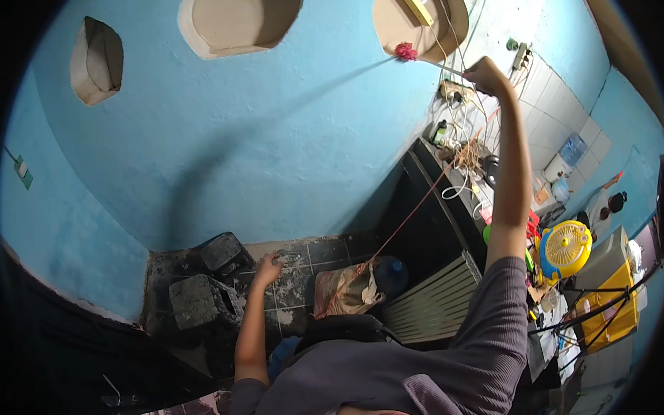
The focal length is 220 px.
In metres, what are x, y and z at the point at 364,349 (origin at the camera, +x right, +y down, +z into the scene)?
(0.052, 0.235, 0.309)

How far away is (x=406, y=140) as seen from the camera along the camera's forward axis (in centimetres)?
104.7

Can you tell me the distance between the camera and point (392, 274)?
3.907 ft

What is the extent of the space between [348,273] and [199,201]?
0.963 metres

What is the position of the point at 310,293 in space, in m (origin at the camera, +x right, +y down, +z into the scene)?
(-0.154, 0.596, 1.458)

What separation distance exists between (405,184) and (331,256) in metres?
0.785

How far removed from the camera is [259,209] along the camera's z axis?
1.286 meters

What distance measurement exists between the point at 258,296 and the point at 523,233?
1.860 ft

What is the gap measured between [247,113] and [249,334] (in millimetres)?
757

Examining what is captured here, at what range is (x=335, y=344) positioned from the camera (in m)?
0.368

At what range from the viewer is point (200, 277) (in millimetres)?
972

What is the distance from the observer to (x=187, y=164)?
0.872 metres

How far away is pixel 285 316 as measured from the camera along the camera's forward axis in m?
1.339

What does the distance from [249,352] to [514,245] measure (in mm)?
540

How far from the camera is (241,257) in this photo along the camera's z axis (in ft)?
4.835

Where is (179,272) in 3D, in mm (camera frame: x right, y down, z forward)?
(-1173, 502, 1349)

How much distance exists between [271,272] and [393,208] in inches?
41.00

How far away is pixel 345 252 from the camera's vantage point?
5.450ft
